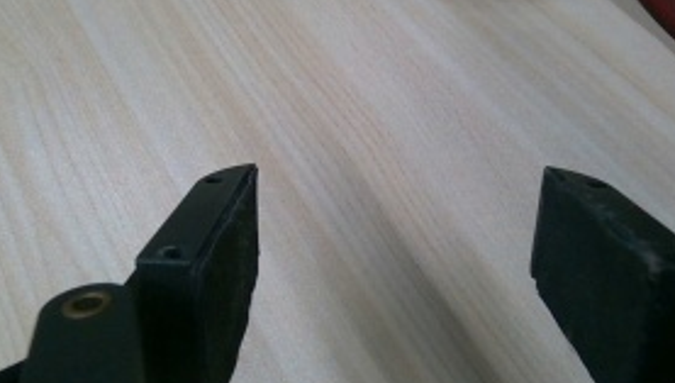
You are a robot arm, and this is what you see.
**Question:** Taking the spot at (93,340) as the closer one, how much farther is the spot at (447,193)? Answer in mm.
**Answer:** Approximately 81mm.

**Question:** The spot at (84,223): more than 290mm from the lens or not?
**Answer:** No.

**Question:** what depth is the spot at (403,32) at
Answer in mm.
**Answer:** Approximately 155mm.

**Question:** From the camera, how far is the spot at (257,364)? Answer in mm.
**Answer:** Approximately 137mm.

